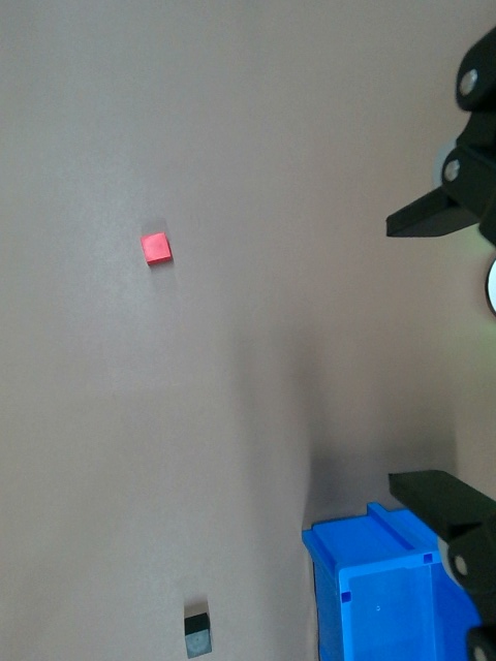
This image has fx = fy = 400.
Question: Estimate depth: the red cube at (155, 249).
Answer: 56.2 centimetres

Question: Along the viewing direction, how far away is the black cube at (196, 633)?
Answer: 57.0 centimetres

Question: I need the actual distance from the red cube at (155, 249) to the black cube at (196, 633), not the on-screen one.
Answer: 55.4 centimetres

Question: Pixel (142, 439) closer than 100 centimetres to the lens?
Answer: yes

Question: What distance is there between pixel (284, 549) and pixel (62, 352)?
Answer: 46.0 centimetres

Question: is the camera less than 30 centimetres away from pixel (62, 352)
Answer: no

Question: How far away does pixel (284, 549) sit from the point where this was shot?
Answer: 63.7 centimetres

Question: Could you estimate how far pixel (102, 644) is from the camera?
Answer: 58.6 centimetres

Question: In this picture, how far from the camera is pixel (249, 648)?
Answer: 63.0 centimetres

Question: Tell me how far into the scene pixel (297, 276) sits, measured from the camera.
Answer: 62.9 centimetres

